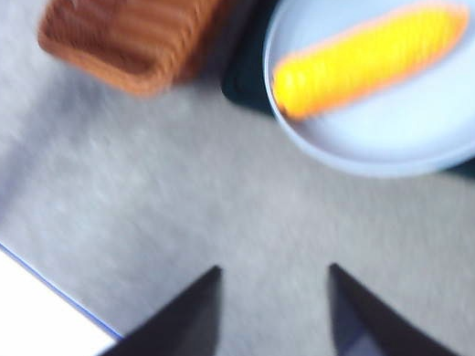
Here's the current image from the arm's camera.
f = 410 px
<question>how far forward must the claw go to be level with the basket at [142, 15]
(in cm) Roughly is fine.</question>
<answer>36 cm.</answer>
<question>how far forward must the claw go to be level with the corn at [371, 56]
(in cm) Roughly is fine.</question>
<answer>18 cm.</answer>
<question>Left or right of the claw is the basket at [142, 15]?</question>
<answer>Left.</answer>
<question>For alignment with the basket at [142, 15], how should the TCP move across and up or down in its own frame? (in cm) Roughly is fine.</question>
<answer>13 cm to the left and 7 cm up.</answer>
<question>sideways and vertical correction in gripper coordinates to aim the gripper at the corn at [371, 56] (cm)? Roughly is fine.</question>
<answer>7 cm to the right and 5 cm up.</answer>
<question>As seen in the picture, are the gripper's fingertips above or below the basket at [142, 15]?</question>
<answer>Below.</answer>
